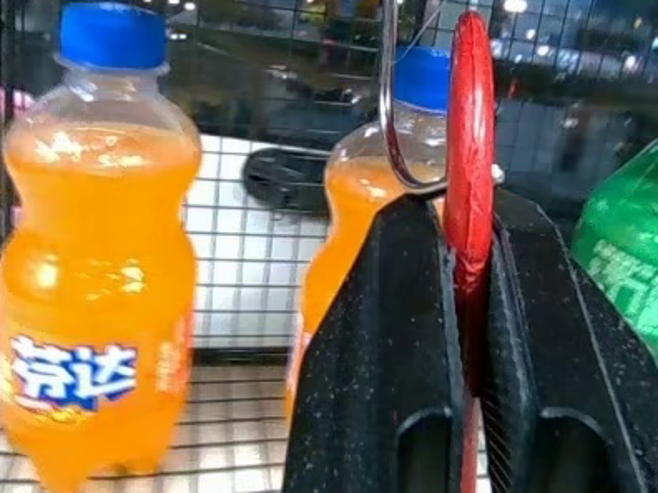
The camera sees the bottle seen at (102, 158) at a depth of 19.7 centimeters.
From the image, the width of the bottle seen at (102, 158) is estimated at 5.9 centimeters.
